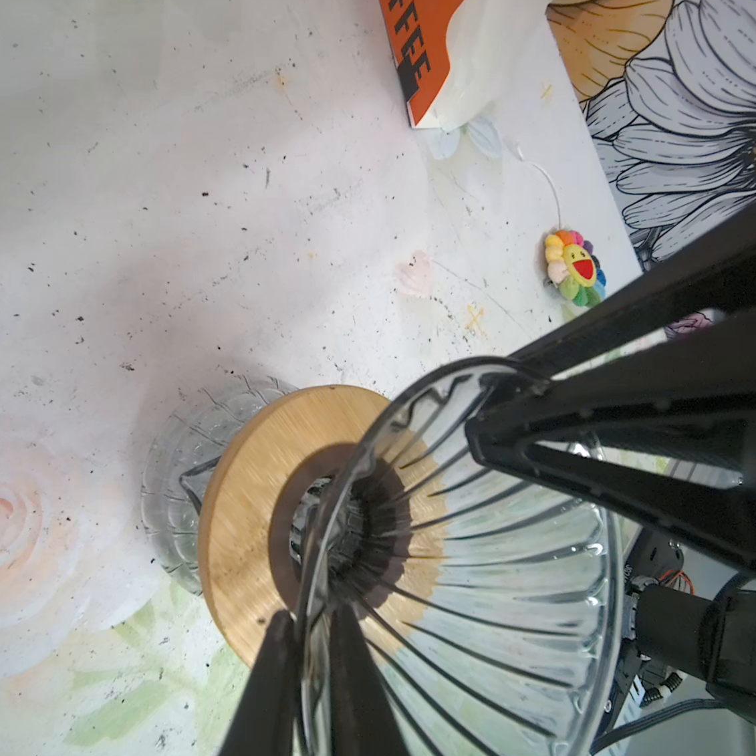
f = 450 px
(1) What vertical jog, in the end effector's frame, puts the fingertips in line with the orange-and-white packet located at column 428, row 61 in mm?
Solution: up by 129 millimeters
(2) Is the orange-and-white packet located at column 428, row 61 positioned to the left or right of the gripper in this frame?
Solution: right
(3) Is the wooden collar located at column 251, row 514 positioned less than 93 millimeters from the arm's fingertips? (Y/N)
Solution: Y
(4) In the direction the gripper is pointing, how far off is the orange-and-white packet located at column 428, row 61 in mm?
Solution: 294 millimeters
